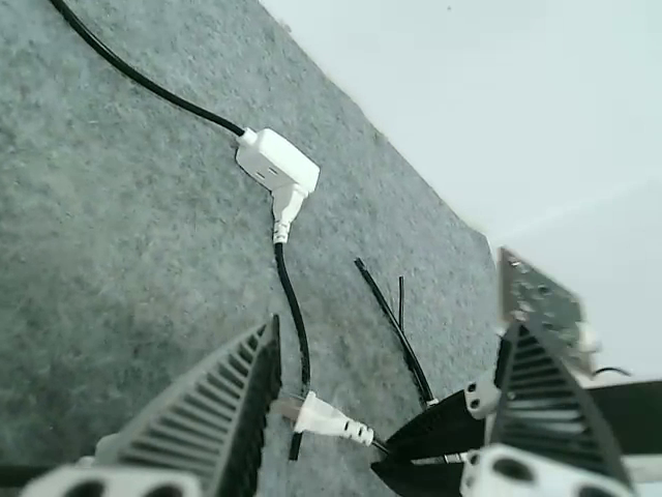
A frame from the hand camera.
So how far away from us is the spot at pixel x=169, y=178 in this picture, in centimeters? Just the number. 24.1
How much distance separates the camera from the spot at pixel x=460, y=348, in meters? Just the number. 0.502
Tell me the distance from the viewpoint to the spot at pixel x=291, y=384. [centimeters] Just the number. 25.9
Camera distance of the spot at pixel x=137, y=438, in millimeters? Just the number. 77
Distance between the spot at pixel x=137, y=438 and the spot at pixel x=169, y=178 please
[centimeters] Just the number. 18.5
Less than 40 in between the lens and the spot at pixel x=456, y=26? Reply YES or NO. YES
